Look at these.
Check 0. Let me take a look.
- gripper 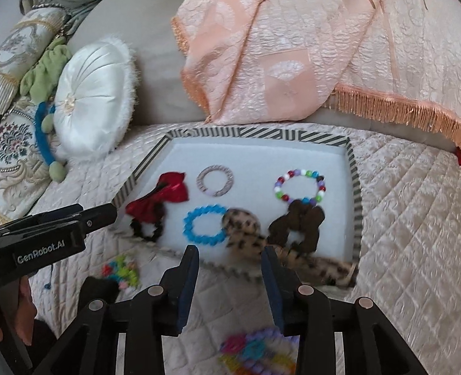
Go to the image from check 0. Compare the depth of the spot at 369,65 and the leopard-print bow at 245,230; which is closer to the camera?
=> leopard-print bow at 245,230
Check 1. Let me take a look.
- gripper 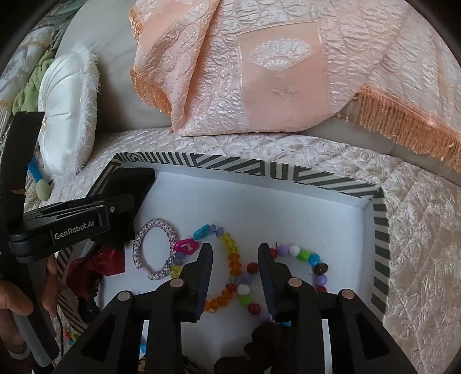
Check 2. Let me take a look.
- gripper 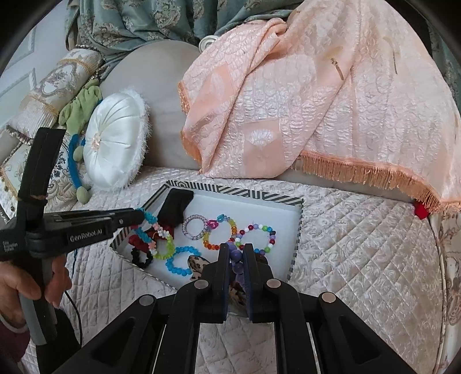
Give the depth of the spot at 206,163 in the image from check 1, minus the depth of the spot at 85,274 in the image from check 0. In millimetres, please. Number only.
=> -55
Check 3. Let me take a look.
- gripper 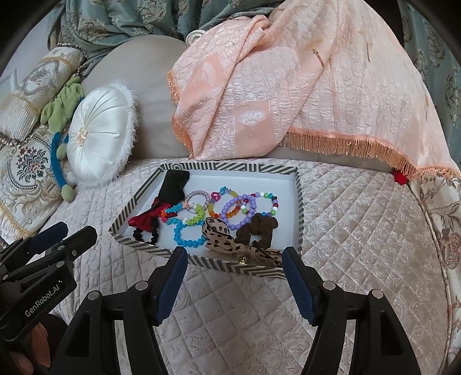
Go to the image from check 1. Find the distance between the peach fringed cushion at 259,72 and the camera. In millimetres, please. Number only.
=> 153
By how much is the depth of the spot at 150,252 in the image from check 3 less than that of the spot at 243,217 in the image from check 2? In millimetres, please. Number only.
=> 80
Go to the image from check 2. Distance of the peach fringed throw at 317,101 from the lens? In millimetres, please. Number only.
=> 266
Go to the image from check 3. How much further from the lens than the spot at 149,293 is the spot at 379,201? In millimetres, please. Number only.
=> 218
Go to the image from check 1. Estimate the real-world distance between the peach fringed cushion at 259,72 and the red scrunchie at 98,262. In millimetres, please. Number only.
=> 272
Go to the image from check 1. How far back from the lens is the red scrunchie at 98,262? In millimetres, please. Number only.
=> 146
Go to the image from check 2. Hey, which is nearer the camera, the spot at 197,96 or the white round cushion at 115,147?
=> spot at 197,96
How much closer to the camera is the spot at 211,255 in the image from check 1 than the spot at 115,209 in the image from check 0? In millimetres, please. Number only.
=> 50
